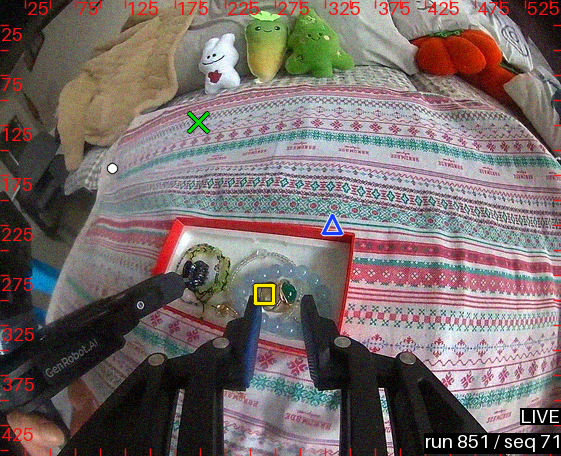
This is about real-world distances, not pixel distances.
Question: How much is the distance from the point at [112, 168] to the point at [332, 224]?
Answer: roughly 66.4 cm

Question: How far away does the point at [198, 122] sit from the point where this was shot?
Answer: roughly 35.0 cm

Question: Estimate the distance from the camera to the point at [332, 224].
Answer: roughly 20.9 cm

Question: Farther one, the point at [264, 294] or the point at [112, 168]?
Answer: the point at [112, 168]

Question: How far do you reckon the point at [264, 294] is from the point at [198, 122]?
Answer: roughly 36.6 cm

